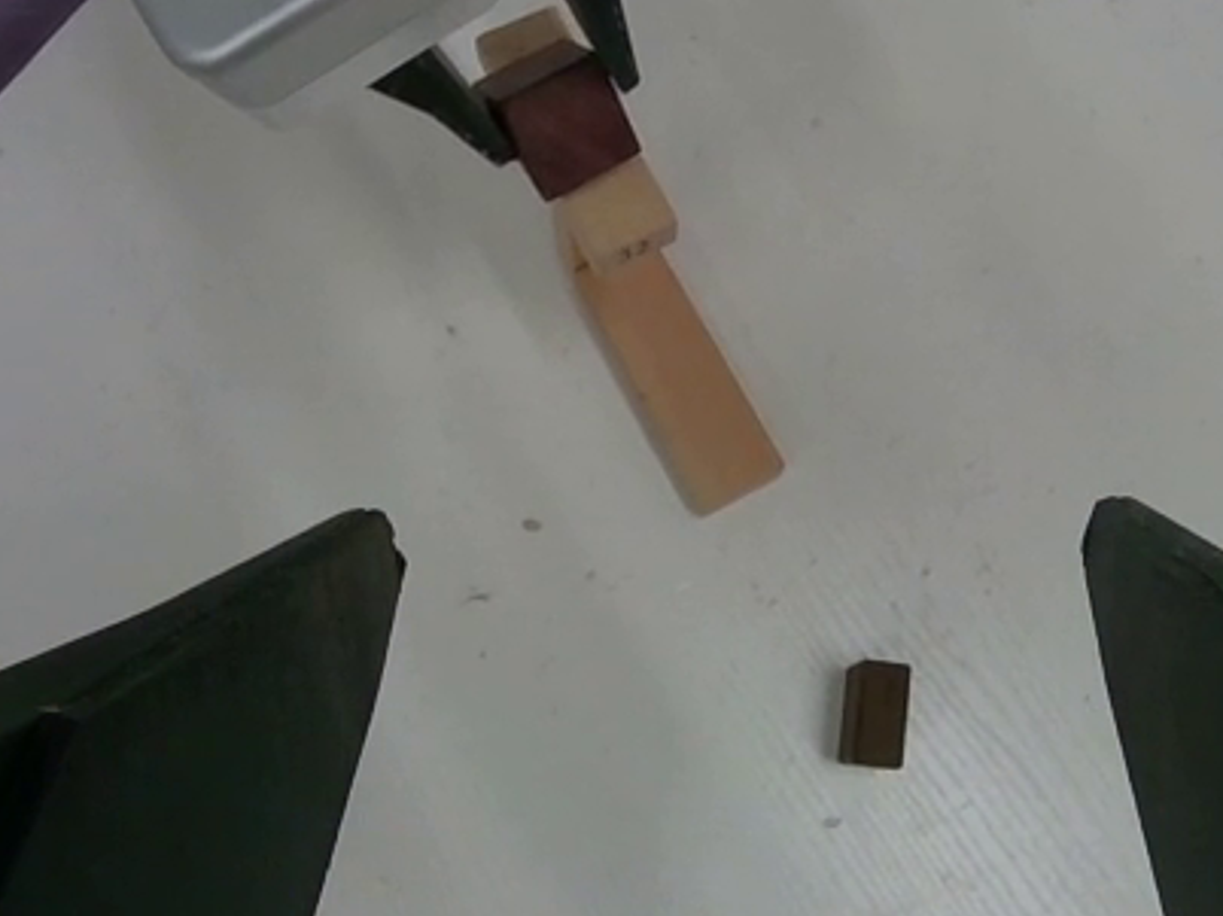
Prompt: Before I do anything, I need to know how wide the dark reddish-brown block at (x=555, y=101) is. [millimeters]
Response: Roughly 29 millimetres

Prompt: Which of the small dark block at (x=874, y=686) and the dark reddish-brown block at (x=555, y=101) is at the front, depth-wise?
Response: The dark reddish-brown block

